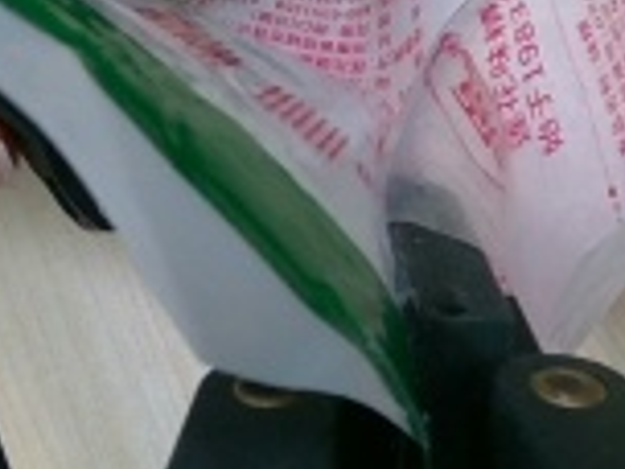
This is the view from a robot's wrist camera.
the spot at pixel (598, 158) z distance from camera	6 inches
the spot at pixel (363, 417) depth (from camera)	3 inches
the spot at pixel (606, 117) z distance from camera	6 inches
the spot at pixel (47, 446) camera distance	9 inches
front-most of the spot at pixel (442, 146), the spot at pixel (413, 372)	the spot at pixel (413, 372)
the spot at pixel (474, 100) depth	5 inches
